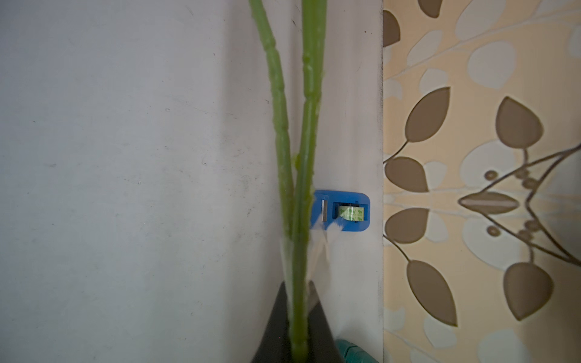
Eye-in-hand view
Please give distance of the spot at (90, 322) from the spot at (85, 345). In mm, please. ~14 millimeters
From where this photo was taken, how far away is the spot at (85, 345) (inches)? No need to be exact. 6 inches from the camera.
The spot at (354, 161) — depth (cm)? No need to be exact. The spot at (354, 161) sits about 39 centimeters away.
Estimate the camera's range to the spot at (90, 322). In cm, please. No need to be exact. Estimated at 15 centimeters.
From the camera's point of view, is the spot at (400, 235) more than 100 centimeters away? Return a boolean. false
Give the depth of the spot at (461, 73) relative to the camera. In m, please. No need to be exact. Somewhere near 0.39 meters.
